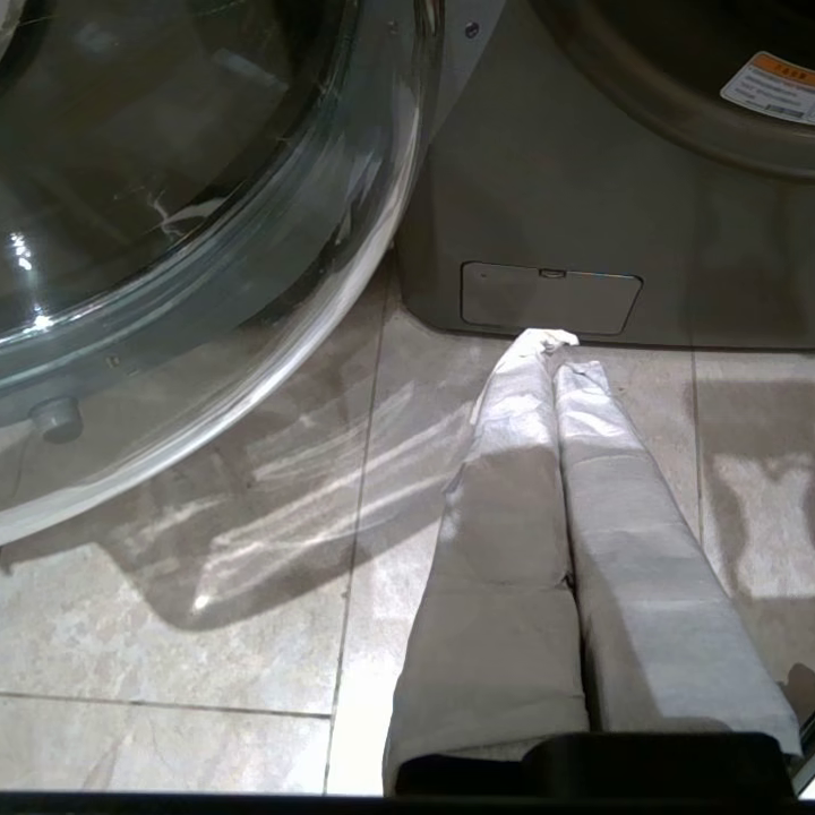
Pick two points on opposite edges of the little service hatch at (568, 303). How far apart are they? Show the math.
Actual span ≈ 16.2 cm
Opposite edges: (461, 293), (632, 309)
Apparent span = √((632 − 461)² + (309 − 293)²) = 172 px
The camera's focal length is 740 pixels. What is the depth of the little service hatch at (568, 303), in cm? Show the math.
Depth = focal length × actual span ÷ apparent span = 740 × 16.2 ÷ 172 = 69.7 cm
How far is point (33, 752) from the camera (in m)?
0.620
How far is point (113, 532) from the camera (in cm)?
69.3
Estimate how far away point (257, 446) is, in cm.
72.8
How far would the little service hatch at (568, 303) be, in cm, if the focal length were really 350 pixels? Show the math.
Depth = focal length × actual span ÷ apparent span = 350 × 16.2 ÷ 172 = 33.0 cm
